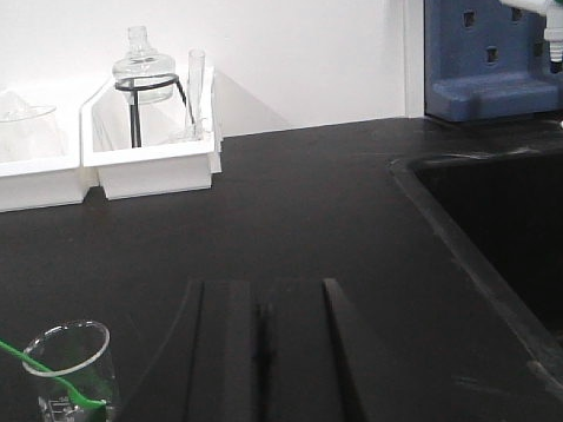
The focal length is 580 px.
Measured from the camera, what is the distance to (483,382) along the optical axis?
14.76 inches

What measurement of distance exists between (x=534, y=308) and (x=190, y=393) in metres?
0.812

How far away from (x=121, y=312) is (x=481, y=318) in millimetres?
277

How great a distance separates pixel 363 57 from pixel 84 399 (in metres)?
0.673

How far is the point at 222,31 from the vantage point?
83.5cm

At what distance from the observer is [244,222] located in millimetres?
616

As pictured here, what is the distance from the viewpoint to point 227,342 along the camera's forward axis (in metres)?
0.096

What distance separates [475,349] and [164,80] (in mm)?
472

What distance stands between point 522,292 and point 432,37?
1.235 ft

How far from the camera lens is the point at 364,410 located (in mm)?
79

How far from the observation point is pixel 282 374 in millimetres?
91

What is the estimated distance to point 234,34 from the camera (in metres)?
0.839

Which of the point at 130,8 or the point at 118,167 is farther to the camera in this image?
the point at 130,8

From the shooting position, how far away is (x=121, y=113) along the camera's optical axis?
0.766 metres

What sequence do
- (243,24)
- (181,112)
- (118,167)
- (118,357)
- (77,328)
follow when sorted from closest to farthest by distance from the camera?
1. (77,328)
2. (118,357)
3. (118,167)
4. (181,112)
5. (243,24)

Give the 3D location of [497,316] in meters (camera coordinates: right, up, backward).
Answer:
(0.155, -0.075, -0.434)

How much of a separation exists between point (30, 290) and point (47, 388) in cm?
22.0

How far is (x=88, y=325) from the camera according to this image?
0.366 m

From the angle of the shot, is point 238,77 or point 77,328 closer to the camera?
point 77,328

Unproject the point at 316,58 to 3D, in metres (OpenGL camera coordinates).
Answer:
(0.052, 0.229, -0.865)

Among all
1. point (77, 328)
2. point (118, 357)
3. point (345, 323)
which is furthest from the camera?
point (118, 357)

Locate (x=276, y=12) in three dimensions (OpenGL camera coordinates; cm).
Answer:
(-0.8, 28.9, -83.1)
